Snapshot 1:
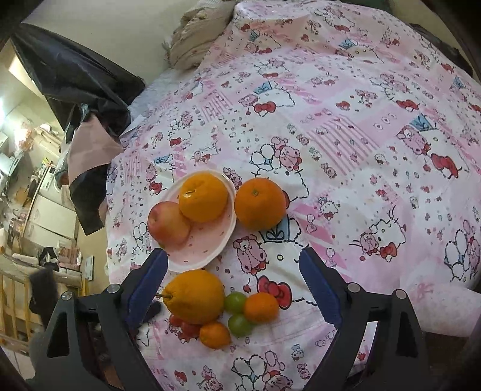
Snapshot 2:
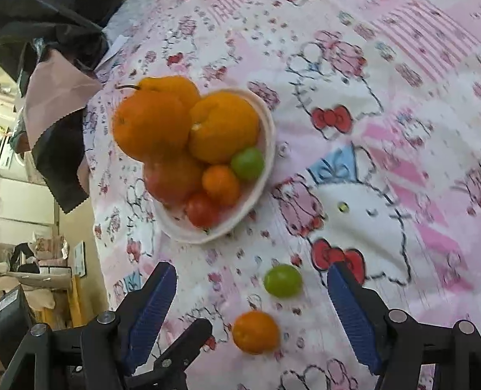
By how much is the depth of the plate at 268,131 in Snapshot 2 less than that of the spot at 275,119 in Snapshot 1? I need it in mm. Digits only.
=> 81
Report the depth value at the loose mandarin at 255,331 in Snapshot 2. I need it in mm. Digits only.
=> 205
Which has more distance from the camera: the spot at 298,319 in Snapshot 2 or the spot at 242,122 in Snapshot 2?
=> spot at 242,122 in Snapshot 2
